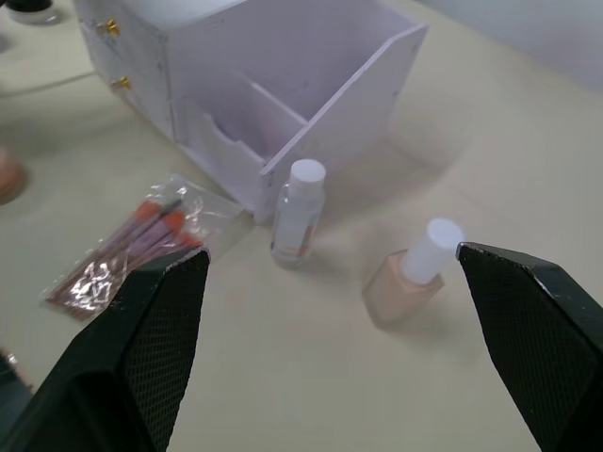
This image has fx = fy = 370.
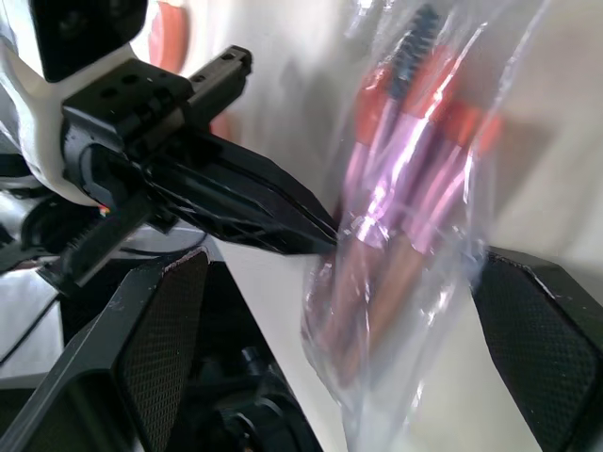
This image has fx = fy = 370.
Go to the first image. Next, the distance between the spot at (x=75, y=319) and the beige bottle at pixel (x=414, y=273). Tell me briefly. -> Roughly 0.235 m in a straight line.
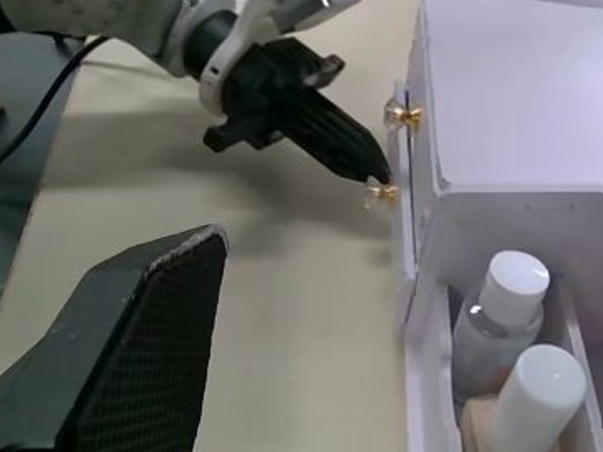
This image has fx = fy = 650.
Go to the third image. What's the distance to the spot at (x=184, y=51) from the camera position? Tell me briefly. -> The spot at (x=184, y=51) sits about 0.381 m away.
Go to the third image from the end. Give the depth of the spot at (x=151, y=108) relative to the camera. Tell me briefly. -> The depth is 0.356 m.
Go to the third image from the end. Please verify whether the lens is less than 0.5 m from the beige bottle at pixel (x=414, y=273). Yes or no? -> Yes.
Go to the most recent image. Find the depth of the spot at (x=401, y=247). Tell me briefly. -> Roughly 0.327 m from the viewpoint.
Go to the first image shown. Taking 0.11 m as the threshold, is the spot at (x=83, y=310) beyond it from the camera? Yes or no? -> Yes.
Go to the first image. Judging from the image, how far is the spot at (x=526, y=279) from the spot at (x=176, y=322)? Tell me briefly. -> ~0.070 m
